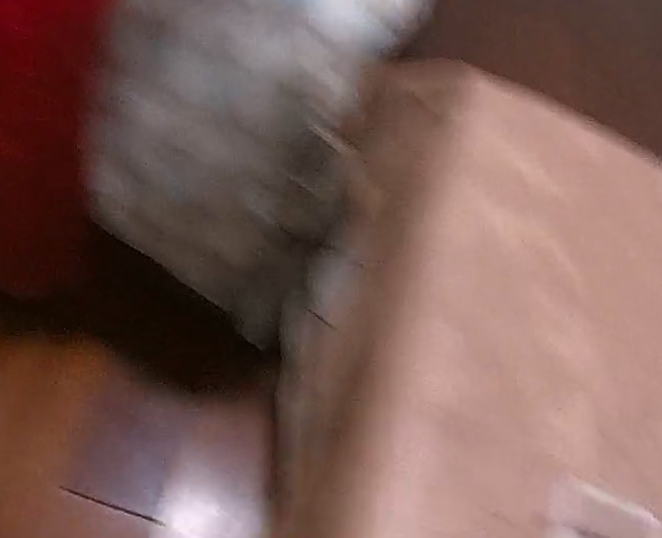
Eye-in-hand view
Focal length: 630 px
Measured from the camera, point x=43, y=324 is 73.6 centimetres away.
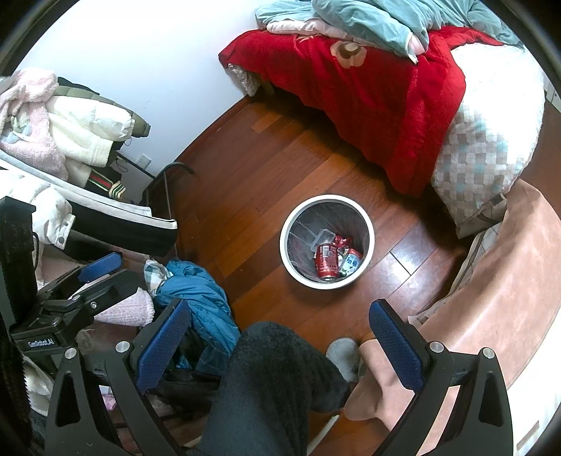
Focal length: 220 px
Measured from the camera, point x=224, y=387 is 30.8 centimetres away.
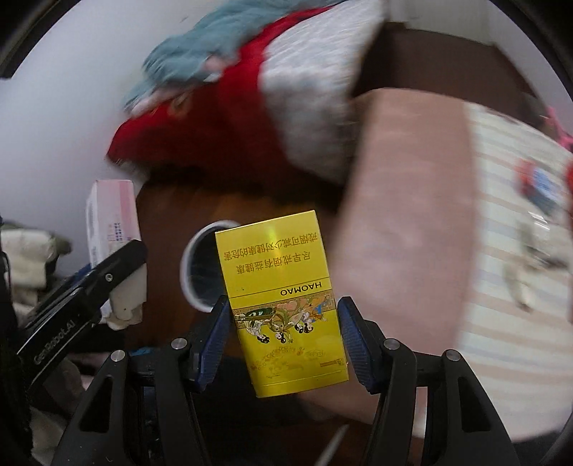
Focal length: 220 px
Measured from the camera, point x=193, y=193 is 114.8 centimetres away.
